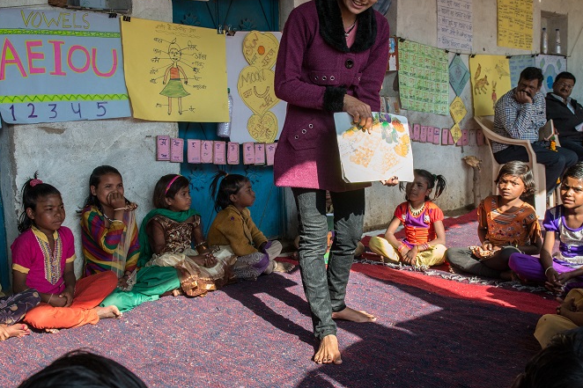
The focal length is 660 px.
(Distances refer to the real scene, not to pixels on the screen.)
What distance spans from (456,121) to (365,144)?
173 inches

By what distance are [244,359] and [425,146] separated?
4.09m

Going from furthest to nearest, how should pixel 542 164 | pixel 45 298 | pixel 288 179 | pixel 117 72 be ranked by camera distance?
pixel 542 164 → pixel 117 72 → pixel 45 298 → pixel 288 179

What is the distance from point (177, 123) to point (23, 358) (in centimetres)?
214

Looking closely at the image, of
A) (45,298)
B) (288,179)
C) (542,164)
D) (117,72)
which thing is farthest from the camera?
(542,164)

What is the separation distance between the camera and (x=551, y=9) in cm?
837

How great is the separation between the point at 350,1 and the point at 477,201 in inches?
197

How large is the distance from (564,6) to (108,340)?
7.75 meters

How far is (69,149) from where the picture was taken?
4.06m

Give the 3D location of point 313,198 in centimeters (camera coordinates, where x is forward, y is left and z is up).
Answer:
(290, -10, -2)

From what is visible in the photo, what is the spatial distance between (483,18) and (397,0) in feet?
5.15

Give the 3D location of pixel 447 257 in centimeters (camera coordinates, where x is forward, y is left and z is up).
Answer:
(467, -112, -46)

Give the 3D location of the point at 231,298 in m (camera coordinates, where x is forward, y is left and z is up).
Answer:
(3.90, 0.36, -0.62)

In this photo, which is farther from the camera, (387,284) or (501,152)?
(501,152)

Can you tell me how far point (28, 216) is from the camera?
3718 mm

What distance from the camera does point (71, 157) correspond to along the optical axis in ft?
13.4

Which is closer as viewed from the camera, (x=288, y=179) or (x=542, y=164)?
(x=288, y=179)

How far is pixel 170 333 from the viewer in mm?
3296

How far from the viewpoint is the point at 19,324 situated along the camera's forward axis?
132 inches

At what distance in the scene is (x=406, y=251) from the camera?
4.78m

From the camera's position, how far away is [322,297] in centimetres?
289

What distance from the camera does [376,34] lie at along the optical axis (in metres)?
2.87

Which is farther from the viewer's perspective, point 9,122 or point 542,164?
point 542,164
